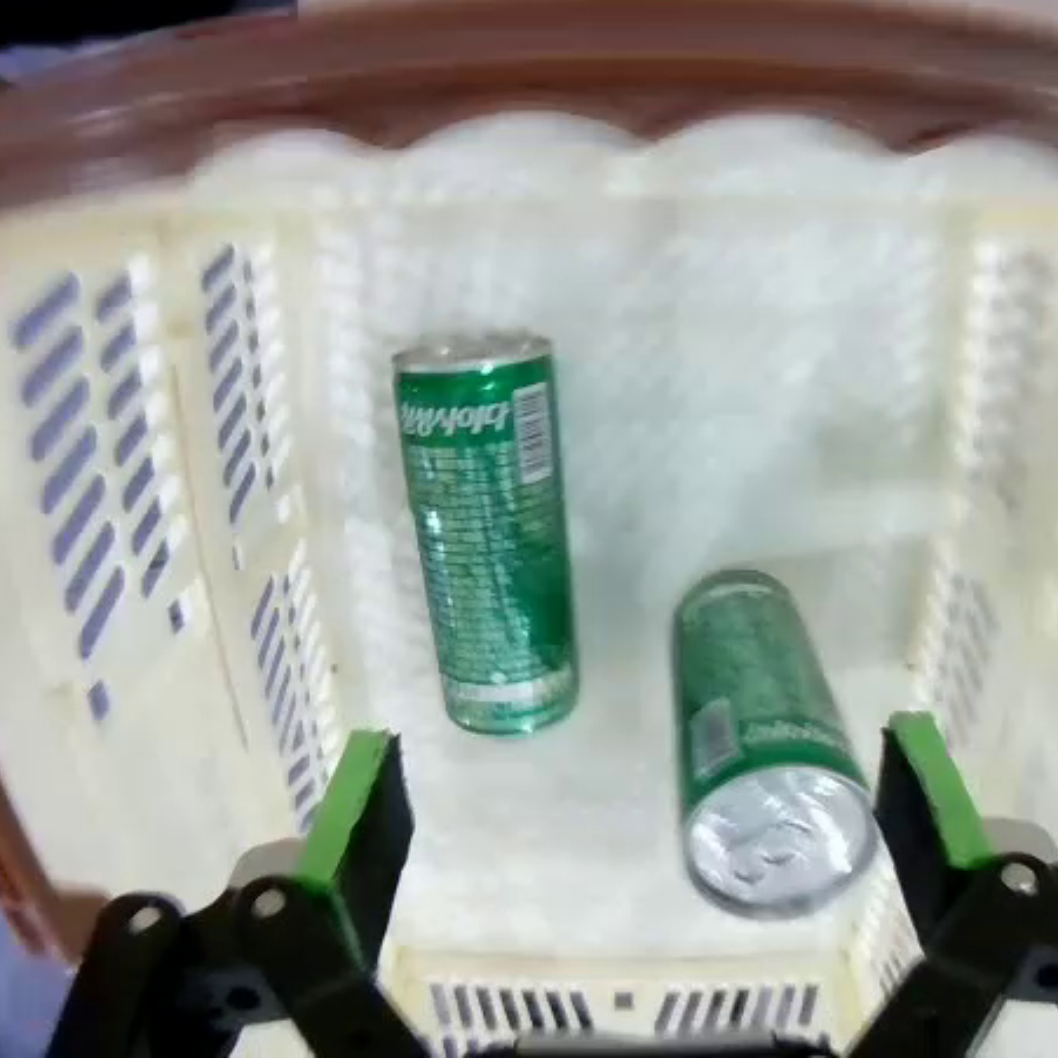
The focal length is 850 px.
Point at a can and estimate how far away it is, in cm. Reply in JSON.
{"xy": [475, 395], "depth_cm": 24.1}
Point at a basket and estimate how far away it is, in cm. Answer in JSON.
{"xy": [913, 348], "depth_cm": 28.9}
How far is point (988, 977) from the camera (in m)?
0.076
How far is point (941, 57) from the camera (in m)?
0.075
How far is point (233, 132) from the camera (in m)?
0.078
